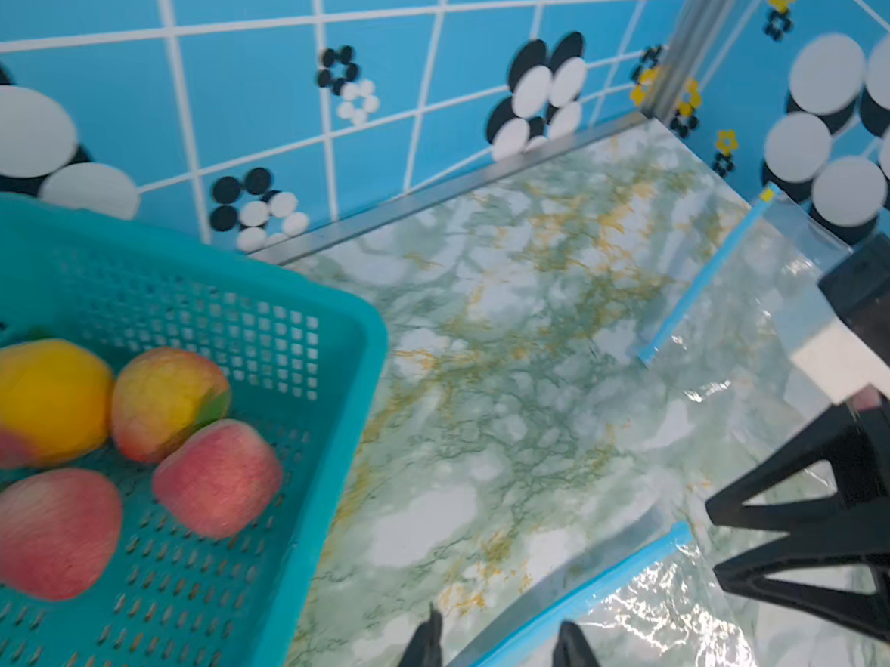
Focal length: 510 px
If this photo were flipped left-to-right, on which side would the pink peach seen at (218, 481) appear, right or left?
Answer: right
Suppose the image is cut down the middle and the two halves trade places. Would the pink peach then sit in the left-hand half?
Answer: no
